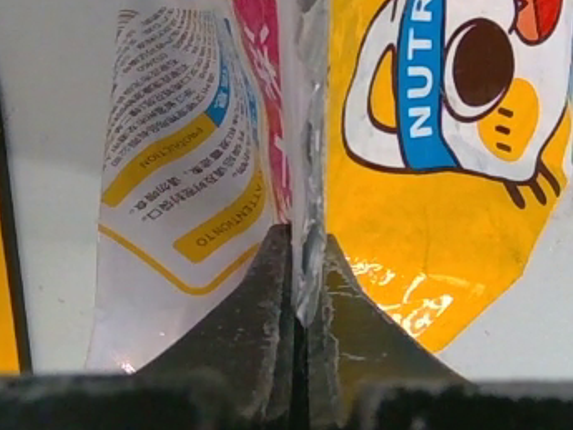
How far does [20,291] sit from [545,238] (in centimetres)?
30.6

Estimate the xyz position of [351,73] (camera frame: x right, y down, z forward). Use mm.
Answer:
(14, -30, 151)

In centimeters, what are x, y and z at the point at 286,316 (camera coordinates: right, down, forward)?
(0.0, 1.4, 9.8)

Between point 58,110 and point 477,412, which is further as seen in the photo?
point 58,110

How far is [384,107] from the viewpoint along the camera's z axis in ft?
0.53

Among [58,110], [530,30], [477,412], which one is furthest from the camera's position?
[58,110]

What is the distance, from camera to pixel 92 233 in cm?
42.3

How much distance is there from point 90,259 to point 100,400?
15.99 inches

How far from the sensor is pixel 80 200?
0.42 meters

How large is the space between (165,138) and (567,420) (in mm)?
170

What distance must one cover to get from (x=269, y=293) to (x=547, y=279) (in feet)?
0.95

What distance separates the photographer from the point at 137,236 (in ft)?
0.61

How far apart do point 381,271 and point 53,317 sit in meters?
0.32

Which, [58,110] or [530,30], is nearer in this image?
[530,30]

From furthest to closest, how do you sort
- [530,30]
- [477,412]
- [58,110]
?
[58,110], [530,30], [477,412]

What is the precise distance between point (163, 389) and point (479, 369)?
0.37 m

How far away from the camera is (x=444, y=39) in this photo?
16.9cm

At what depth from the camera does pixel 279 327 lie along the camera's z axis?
94 mm

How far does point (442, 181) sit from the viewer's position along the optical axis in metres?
0.18

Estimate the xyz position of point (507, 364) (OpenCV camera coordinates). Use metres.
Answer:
(0.117, 0.078, 0.378)

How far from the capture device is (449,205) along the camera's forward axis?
178 mm

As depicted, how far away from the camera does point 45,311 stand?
442 millimetres
